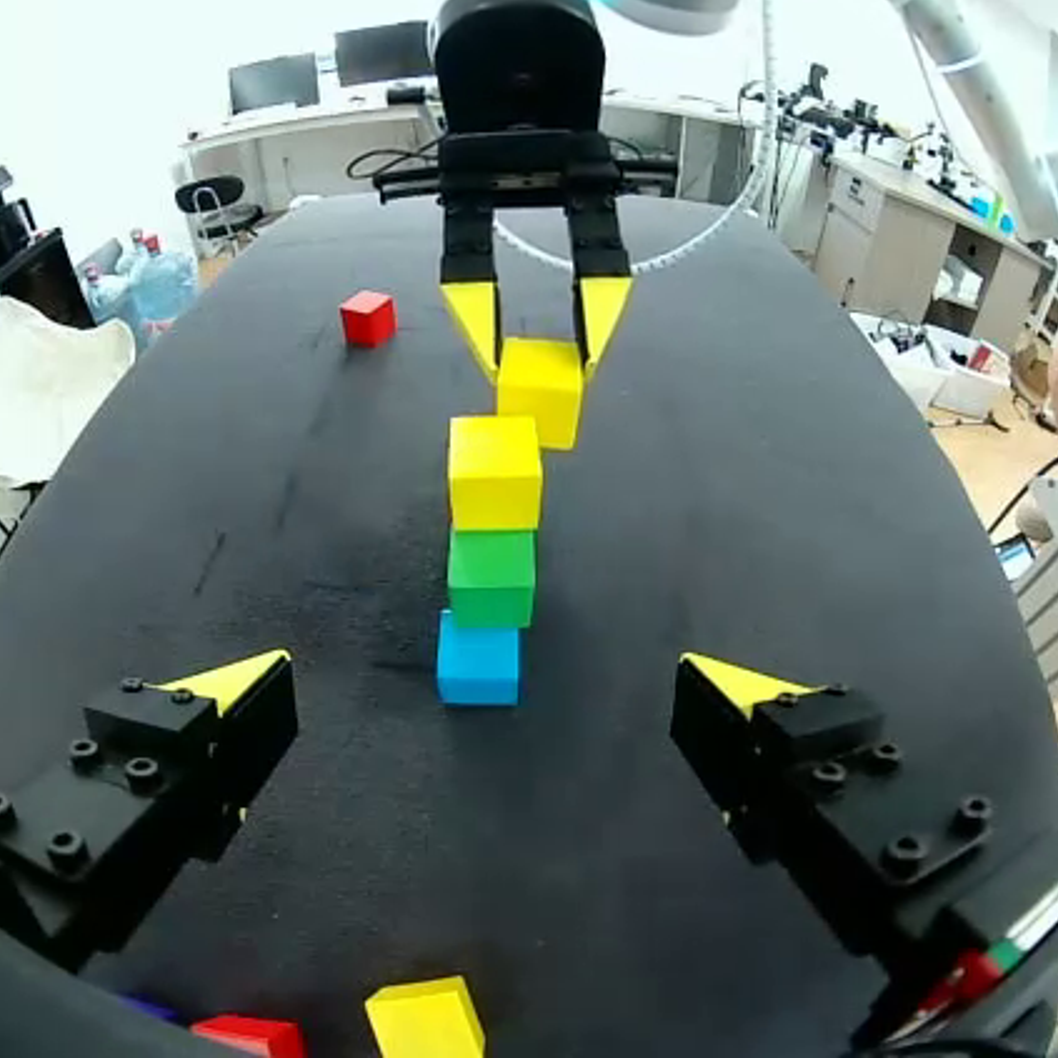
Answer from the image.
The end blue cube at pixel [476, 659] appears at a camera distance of 19 centimetres.
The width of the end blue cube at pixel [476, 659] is 3 centimetres.
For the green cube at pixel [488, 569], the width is 3 centimetres.
